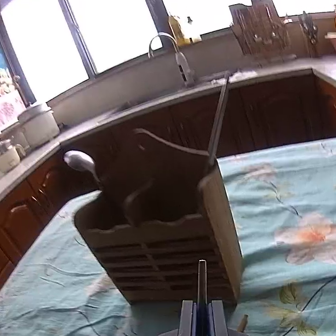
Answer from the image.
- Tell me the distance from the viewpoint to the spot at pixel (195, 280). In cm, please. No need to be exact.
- around 25 centimetres
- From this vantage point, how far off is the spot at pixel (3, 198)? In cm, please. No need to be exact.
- around 112 centimetres
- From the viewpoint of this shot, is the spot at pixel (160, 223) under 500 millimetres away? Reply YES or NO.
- YES
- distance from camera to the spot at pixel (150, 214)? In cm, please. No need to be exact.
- around 26 centimetres
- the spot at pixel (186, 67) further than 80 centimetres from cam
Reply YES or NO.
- YES
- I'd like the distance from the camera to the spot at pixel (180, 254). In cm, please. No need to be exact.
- around 24 centimetres
